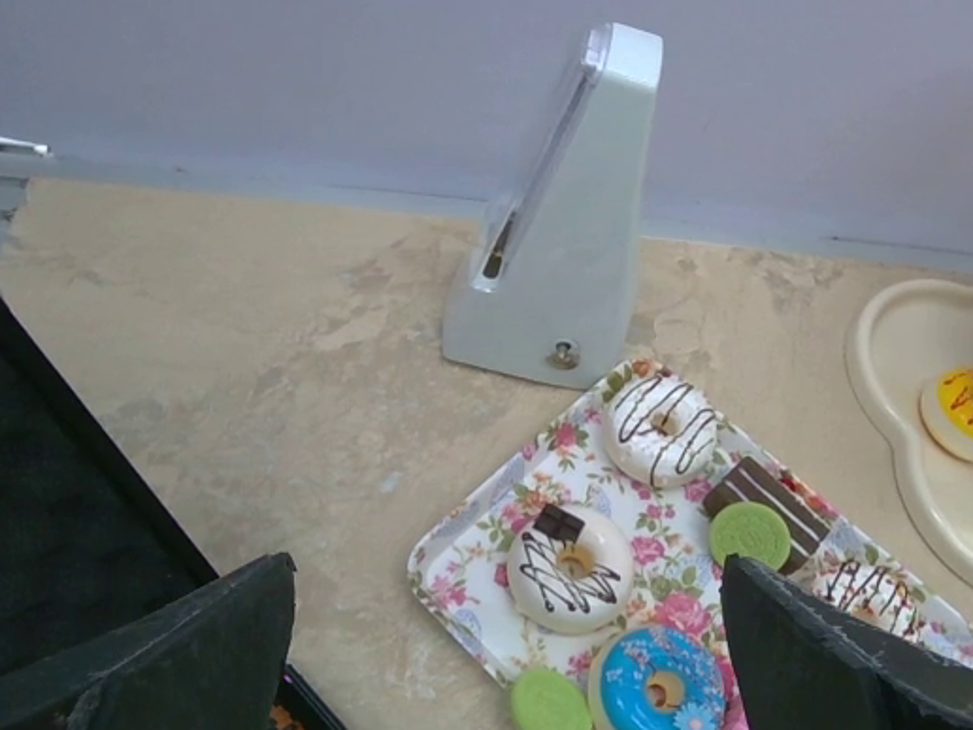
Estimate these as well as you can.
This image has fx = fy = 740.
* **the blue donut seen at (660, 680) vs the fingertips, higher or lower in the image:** lower
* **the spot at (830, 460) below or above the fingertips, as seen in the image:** above
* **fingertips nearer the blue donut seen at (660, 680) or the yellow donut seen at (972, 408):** the blue donut
